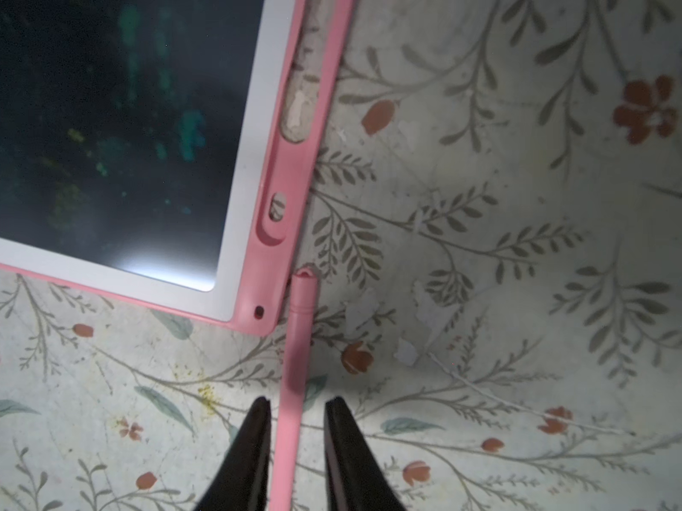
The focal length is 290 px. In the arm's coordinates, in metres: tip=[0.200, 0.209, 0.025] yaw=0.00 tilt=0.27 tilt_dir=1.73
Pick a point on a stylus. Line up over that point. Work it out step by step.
Stylus: at (297, 336)
Spot straight below the gripper: (305, 392)
Error right in the picture ≈ -0.003 m
Error up in the picture ≈ 0.020 m
Picture right, in the arm's axes = (cos(yaw), sin(yaw)) = (cos(0.00), sin(0.00)) = (1.000, 0.000)
Picture up, in the arm's axes = (-sin(yaw), cos(yaw)) = (0.000, 1.000)
Move = error right × picture right + error up × picture up = -0.003 × (1.000, 0.000) + 0.020 × (0.000, 1.000) = (-0.003, 0.020) m
Target = tip + move = (0.200, 0.209) + (-0.003, 0.020) = (0.197, 0.229) m
Distance to move = √((-0.003)² + 0.020²) = 0.02022 m
Lined up already (within 0.02 m)? 0.02022 ≥ 0.02, so no
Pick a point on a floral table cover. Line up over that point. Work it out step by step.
Floral table cover: at (525, 376)
Spot straight below the gripper: (305, 392)
Error right in the picture ≈ 0.083 m
Error up in the picture ≈ 0.004 m
Picture right, in the arm's axes = (cos(yaw), sin(yaw)) = (cos(0.00), sin(0.00)) = (1.000, 0.000)
Picture up, in the arm's axes = (-sin(yaw), cos(yaw)) = (0.000, 1.000)
Move = error right × picture right + error up × picture up = 0.083 × (1.000, 0.000) + 0.004 × (0.000, 1.000) = (0.083, 0.004) m
Target = tip + move = (0.200, 0.209) + (0.083, 0.004) = (0.283, 0.213) m
Distance to move = √(0.083² + 0.004²) = 0.083 m
Lined up already (within 0.02 m)? 0.083 ≥ 0.02, so no
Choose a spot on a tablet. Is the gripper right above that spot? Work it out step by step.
Tablet: at (291, 171)
Spot straight below the gripper: (305, 392)
Error right in the picture ≈ -0.005 m
Error up in the picture ≈ 0.073 m
Picture right, in the arm's axes = (cos(yaw), sin(yaw)) = (cos(0.00), sin(0.00)) = (1.000, 0.000)
Picture up, in the arm's axes = (-sin(yaw), cos(yaw)) = (0.000, 1.000)
Move = error right × picture right + error up × picture up = -0.005 × (1.000, 0.000) + 0.073 × (0.000, 1.000) = (-0.005, 0.073) m
Target = tip + move = (0.200, 0.209) + (-0.005, 0.073) = (0.195, 0.282) m
Distance to move = √((-0.005)² + 0.073²) = 0.073 m
Lined up (within 0.02 m)? 0.073 ≥ 0.02, so no
